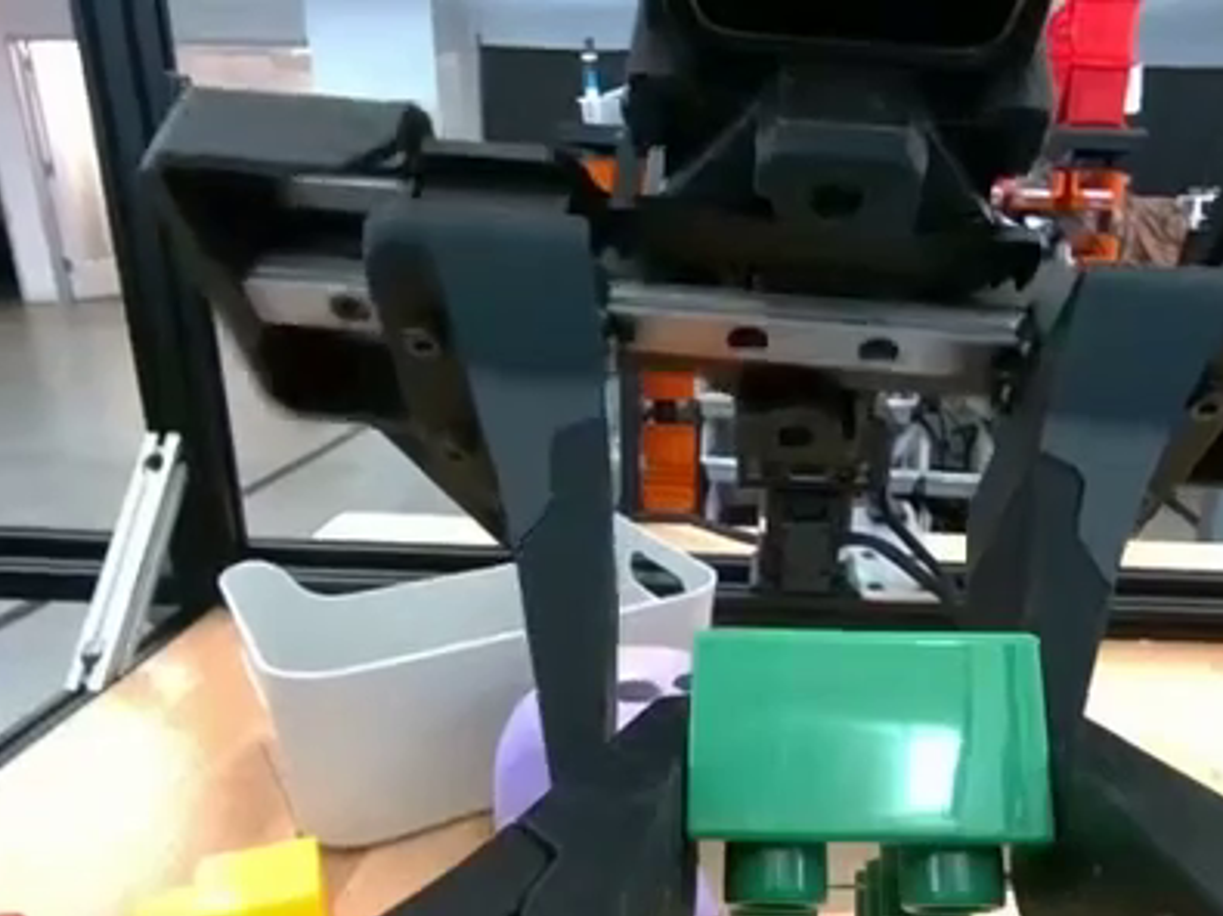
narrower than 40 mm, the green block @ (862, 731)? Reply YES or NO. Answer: YES
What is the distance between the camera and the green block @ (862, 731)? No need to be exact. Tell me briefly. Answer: 90 mm from the camera.
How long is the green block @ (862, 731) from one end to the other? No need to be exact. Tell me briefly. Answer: It comes to about 31 mm.
